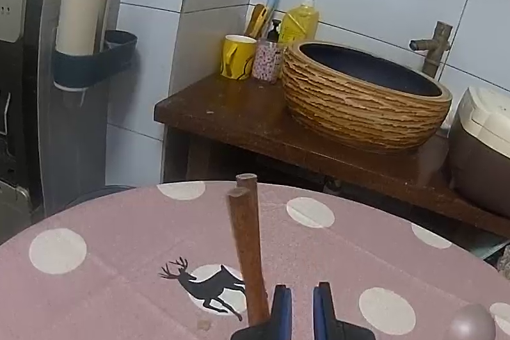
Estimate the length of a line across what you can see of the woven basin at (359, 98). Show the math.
Real size ≈ 33.8 cm
Edges: (282, 71), (438, 127)
Apparent size = sqrt((438 - 282)^2 + (127 - 71)^2) = 166 px
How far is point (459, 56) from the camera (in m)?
1.003
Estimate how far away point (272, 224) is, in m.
0.509
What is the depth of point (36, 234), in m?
0.372
